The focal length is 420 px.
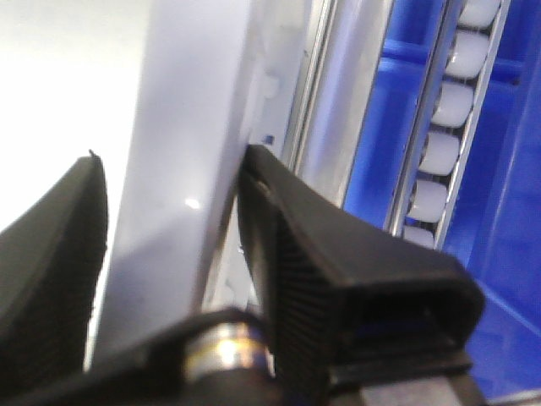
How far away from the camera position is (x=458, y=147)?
0.278 m

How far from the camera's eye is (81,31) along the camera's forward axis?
9.65 inches

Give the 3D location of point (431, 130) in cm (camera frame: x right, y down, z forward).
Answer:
(10.8, -3.8, 27.5)

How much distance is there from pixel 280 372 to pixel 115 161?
19.7 centimetres

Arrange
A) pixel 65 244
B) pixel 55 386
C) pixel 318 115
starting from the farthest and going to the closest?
pixel 318 115
pixel 65 244
pixel 55 386

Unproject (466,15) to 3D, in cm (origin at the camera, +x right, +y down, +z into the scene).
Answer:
(12.9, -11.2, 27.1)

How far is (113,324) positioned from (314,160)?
155mm

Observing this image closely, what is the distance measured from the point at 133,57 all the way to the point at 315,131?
0.387 feet

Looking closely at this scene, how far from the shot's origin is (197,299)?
94mm

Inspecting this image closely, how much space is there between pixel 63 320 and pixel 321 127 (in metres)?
0.167

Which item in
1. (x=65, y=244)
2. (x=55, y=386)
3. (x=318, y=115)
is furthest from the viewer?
(x=318, y=115)

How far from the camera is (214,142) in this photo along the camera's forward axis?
0.310 feet

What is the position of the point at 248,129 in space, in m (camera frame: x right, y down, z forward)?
(-0.005, -0.016, 0.113)

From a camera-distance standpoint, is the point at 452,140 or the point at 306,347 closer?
the point at 306,347

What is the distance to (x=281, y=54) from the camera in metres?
0.222

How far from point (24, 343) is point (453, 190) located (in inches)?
10.76

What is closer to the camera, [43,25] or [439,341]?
[439,341]

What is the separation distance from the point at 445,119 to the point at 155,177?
23.5 cm

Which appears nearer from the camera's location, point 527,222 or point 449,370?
point 449,370

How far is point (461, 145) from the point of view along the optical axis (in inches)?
10.98

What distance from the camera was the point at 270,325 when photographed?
93 millimetres

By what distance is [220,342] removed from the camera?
0.060m

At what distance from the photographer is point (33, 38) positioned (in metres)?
0.244
